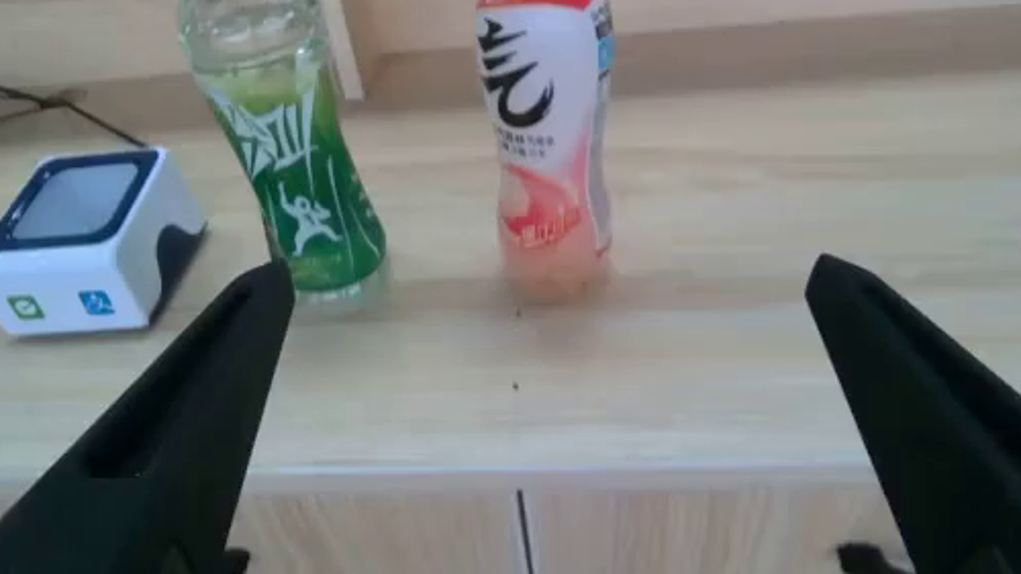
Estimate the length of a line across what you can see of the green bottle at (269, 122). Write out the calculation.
True size ≈ 5.7 cm
Opposite edges: (225, 135), (335, 104)
Size in pixels = sqrt((335 - 225)^2 + (135 - 104)^2) = 114 px
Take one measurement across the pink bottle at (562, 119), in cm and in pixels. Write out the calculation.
True size ≈ 5.4 cm
Opposite edges: (493, 119), (605, 119)
Size in pixels = 605 - 493 = 112 px
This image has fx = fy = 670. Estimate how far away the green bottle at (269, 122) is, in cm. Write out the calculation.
Depth = focal length * true size / size in pixels = 670 * 5.7 / 114 = 33.5 cm
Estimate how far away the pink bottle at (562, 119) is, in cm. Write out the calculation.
Depth = focal length * true size / size in pixels = 670 * 5.4 / 112 = 32.3 cm
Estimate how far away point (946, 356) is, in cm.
9.5
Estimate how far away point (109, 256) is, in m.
0.383
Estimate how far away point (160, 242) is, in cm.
42.9
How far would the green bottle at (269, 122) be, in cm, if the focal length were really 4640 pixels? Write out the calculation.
Depth = focal length * true size / size in pixels = 4640 * 5.7 / 114 = 232.0 cm
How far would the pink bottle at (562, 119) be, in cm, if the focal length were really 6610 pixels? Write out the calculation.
Depth = focal length * true size / size in pixels = 6610 * 5.4 / 112 = 318.7 cm
